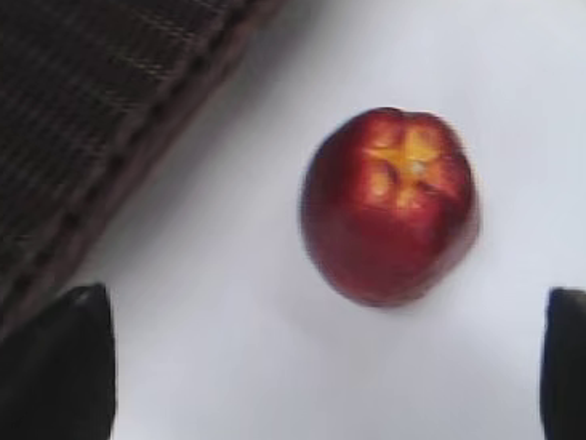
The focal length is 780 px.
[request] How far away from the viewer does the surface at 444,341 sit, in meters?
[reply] 0.329 meters
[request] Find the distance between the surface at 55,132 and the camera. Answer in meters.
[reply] 0.328 meters
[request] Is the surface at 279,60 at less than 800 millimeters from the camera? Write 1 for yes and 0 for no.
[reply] 1
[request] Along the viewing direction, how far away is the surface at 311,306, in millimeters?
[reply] 326 millimeters
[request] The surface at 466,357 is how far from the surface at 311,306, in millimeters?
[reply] 67 millimeters
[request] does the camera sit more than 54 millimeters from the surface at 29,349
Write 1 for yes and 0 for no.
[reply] 1
